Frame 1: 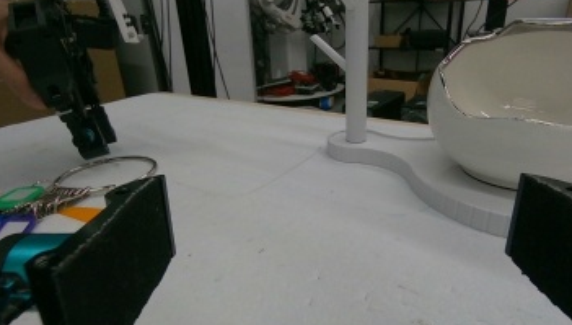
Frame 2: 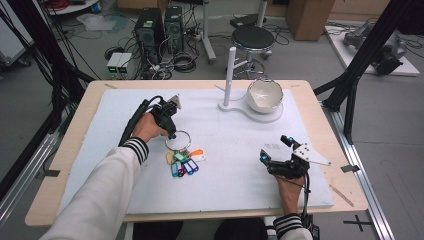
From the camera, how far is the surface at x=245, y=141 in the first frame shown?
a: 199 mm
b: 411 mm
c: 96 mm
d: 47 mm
b

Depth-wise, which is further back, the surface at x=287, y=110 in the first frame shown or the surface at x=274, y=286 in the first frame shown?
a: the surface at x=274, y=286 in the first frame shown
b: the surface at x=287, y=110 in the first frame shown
b

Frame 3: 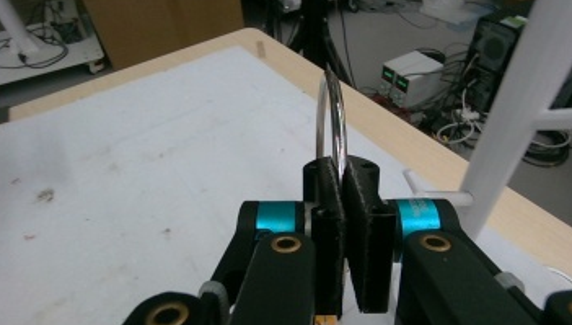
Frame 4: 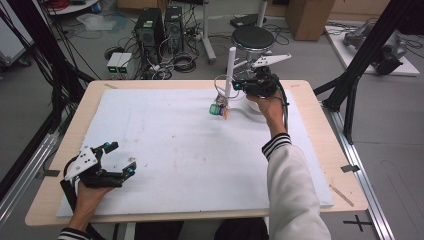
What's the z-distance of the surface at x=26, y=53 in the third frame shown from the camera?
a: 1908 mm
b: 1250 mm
a

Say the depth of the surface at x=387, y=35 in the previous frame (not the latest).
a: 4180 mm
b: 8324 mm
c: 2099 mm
c

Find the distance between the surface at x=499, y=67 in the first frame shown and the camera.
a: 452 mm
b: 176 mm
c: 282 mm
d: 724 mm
c

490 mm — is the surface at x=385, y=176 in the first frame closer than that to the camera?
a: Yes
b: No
a

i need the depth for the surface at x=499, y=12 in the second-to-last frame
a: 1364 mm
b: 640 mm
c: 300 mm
a

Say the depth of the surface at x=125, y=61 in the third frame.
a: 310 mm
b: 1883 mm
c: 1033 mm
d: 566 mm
b

